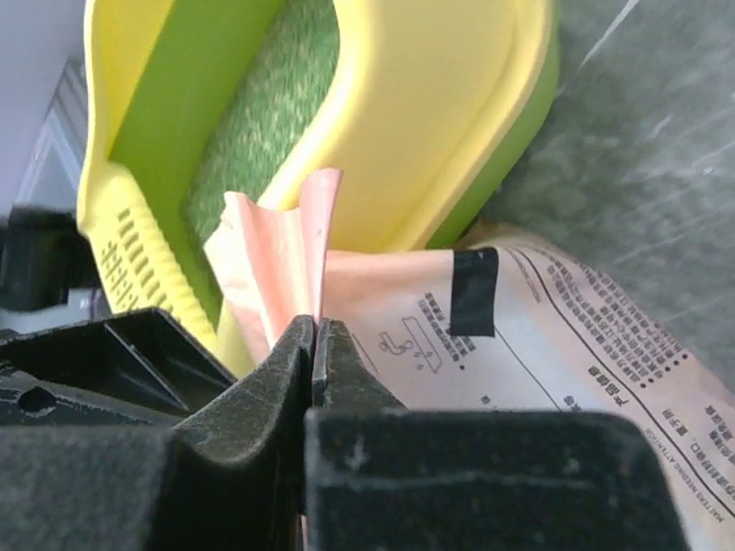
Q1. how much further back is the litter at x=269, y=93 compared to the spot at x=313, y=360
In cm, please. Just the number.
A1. 31.5

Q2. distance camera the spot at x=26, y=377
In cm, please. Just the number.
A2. 16.4

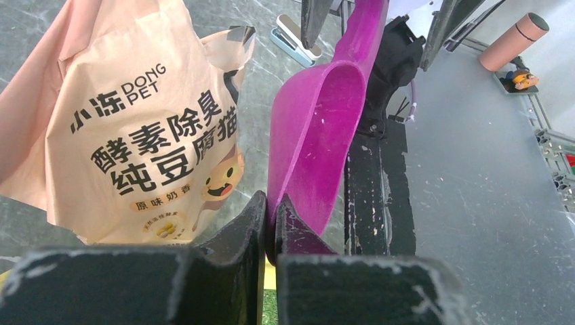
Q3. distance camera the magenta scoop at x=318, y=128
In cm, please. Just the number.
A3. 18.5

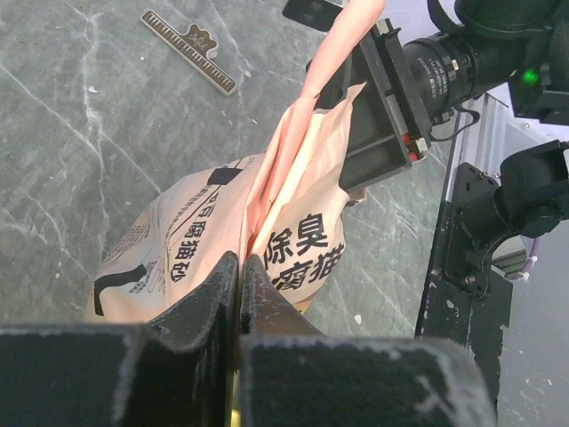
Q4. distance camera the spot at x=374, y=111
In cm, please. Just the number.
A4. 25.7

